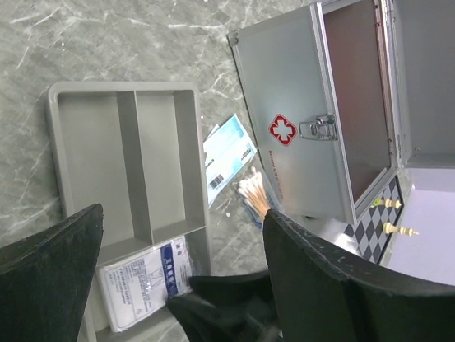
how far left-right is the blue-and-white sachet near (228, 161) relative to the hand
A: left by 4.3 centimetres
B: right by 4.3 centimetres
B
Side offset from my fingertips to the grey divided tray near (127, 166)?
A: left by 6.2 centimetres
B: right by 6.2 centimetres
A
Which way to the medicine kit near (287, 100) from the tool tip, left or right?
A: right
B: left
A
how much do we shift the wrist sideways to center the fingers on the white printed packet near (139, 283)
A: right by 4.8 centimetres
B: left by 4.8 centimetres
B
